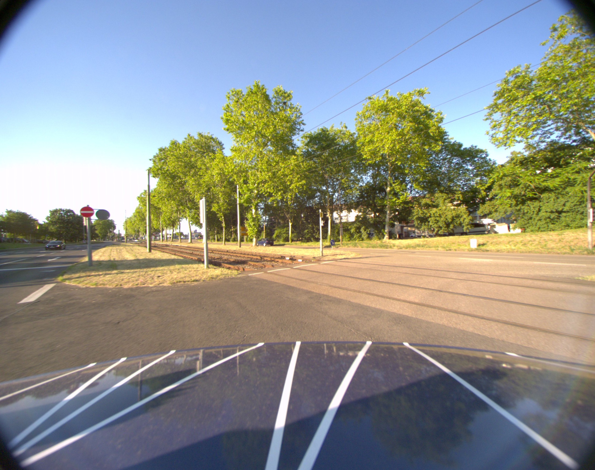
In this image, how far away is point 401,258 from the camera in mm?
13888

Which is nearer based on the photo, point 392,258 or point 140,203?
point 392,258

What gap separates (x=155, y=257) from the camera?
652 inches

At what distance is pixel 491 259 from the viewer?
537 inches

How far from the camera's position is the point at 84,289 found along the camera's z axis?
7.01 meters

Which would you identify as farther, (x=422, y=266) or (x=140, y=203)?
(x=140, y=203)

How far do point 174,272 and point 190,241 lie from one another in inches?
1732

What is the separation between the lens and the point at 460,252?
19044mm

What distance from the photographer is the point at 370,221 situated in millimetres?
34096

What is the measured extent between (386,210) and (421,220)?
648cm

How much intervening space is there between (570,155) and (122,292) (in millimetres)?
36819

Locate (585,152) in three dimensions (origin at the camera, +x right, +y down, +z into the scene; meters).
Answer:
(26.01, -7.65, 18.94)

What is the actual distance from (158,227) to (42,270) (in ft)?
253

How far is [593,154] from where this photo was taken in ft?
64.6

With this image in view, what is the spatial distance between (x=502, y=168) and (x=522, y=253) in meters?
18.0

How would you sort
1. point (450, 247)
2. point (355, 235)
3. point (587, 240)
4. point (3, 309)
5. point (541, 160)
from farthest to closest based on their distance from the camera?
point (355, 235), point (541, 160), point (450, 247), point (587, 240), point (3, 309)

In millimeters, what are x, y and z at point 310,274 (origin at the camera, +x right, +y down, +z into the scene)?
(477, 1578, 8884)

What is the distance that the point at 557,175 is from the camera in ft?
74.2

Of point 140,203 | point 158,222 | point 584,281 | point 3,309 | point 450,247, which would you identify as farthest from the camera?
point 158,222

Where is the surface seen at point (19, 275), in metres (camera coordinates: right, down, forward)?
(-13.94, 1.90, 10.44)

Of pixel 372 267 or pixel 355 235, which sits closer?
pixel 372 267

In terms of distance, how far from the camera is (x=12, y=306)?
553 cm

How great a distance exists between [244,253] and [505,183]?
31.7m
